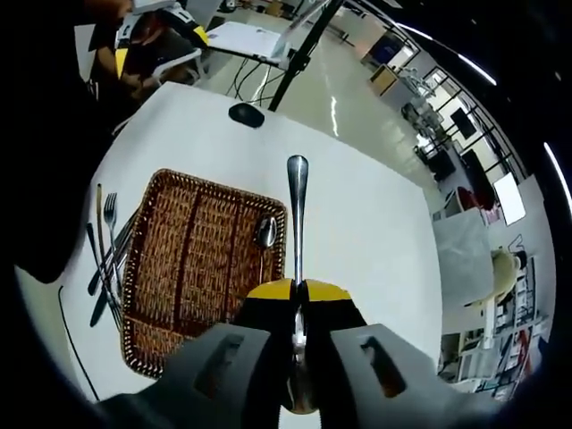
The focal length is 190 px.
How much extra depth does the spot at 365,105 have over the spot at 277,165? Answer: 2.70 m.
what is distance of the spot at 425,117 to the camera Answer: 3.92 m.
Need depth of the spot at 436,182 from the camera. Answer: 3.38 m.
